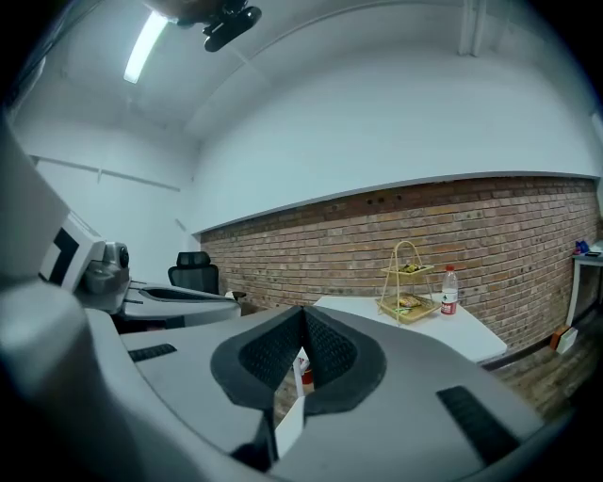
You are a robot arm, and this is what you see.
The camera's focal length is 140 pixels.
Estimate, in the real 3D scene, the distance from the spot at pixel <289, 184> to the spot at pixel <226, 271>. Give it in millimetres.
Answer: 1212 millimetres
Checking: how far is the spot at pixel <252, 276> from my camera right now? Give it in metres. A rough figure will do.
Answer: 1.31 metres
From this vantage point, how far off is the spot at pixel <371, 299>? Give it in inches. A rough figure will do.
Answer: 31 inches
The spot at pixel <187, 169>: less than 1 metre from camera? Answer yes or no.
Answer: No
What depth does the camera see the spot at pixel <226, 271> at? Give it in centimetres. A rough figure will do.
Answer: 151 centimetres
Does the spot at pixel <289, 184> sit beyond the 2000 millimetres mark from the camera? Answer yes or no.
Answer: No
